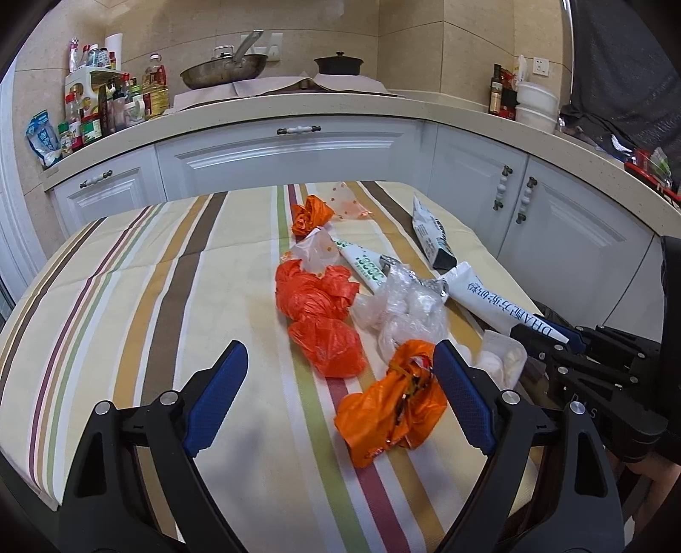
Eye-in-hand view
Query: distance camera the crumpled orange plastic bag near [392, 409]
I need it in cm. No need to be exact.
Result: Roughly 11 cm.
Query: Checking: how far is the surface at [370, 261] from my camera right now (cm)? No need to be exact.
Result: Roughly 25 cm.
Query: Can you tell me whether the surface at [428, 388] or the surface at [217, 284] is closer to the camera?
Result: The surface at [428, 388].
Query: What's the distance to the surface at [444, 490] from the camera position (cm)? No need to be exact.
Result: Roughly 10 cm.
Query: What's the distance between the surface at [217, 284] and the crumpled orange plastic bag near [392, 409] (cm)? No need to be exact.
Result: Roughly 21 cm.
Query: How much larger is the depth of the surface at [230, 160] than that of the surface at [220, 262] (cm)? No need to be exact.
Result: Roughly 33 cm.
